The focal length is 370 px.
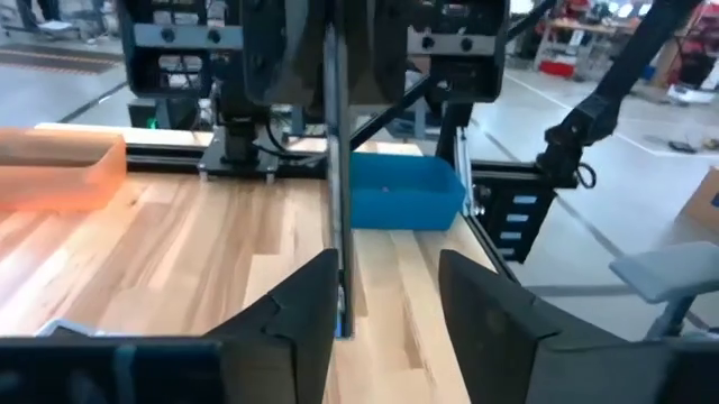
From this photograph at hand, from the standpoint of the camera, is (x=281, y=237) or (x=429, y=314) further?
(x=281, y=237)

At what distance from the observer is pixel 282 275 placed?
1.424 feet

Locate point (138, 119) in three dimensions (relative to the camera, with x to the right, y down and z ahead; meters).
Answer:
(-1.117, -0.429, 1.807)

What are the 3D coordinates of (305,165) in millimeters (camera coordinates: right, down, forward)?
(-99, -69, 632)

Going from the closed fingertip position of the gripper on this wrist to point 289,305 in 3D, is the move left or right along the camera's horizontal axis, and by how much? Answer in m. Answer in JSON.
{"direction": "left", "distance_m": 0.024}

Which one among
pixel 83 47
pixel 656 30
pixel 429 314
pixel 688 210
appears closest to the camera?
pixel 429 314

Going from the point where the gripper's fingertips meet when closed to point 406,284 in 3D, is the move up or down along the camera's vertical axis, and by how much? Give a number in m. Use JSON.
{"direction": "down", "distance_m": 0.078}

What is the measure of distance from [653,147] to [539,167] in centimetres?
423.1

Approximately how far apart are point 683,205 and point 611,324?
1.79m

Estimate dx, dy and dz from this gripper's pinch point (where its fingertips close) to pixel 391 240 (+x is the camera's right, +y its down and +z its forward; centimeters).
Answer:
(3.2, 3.1, 40.7)

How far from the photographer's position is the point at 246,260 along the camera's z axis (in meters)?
0.45

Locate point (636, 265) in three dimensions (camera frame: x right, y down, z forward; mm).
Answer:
(479, 105, 628)

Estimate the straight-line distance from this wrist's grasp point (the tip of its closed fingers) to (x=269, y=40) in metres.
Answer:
0.12

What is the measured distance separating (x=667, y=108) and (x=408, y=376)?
21.425 feet

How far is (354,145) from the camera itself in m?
0.62

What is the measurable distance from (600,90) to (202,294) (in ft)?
2.31

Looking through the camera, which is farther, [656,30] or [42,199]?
[656,30]

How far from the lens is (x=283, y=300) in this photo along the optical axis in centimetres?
7.2

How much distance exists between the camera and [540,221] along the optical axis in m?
0.74

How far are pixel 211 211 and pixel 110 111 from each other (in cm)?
307.8

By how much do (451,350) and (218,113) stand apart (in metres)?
0.48

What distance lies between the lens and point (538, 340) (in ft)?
0.19

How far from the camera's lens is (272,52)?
0.17 metres

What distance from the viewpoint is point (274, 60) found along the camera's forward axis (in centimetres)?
16.6

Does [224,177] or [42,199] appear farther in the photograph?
[224,177]

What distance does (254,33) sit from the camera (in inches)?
6.42

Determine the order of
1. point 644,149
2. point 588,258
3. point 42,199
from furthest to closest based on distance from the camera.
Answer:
point 644,149, point 588,258, point 42,199
